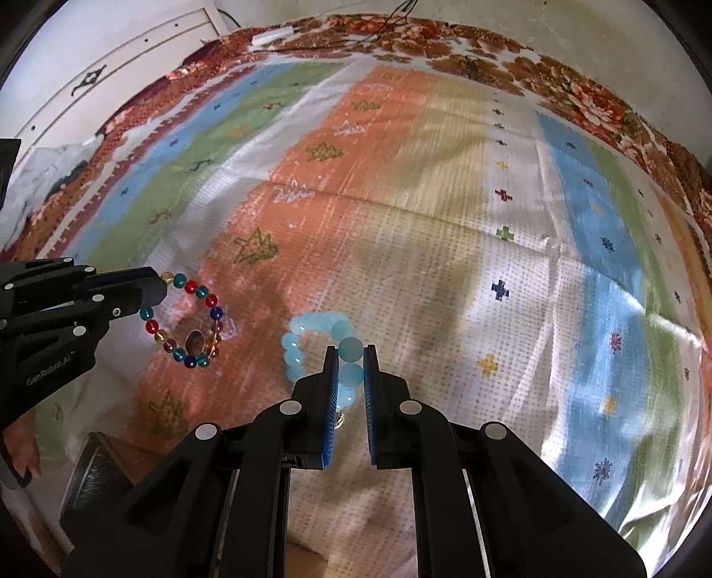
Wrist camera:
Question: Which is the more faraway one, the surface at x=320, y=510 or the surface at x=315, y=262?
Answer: The surface at x=315, y=262.

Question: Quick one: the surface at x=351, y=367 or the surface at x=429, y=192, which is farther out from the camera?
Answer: The surface at x=429, y=192.

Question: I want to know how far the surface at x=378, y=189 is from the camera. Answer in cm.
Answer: 23.6 centimetres.

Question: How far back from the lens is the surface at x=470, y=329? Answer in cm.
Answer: 17.4 centimetres.

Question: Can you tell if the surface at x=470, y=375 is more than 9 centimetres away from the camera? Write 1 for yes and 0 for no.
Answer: 1

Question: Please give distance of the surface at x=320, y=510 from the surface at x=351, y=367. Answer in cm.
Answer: 9.5 centimetres.

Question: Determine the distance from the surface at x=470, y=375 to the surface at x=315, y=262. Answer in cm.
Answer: 13.6 centimetres.

